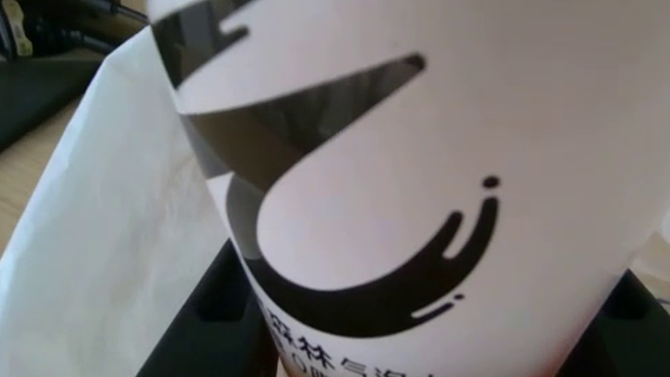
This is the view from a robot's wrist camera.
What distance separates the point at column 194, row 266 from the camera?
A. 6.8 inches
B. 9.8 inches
A
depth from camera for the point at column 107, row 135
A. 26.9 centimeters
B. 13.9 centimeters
B
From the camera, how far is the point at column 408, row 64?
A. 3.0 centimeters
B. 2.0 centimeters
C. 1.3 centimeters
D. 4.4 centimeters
D
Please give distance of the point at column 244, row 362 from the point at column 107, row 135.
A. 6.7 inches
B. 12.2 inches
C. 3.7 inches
C
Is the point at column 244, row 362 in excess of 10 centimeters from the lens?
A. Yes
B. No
B
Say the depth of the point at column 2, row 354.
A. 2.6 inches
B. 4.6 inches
B
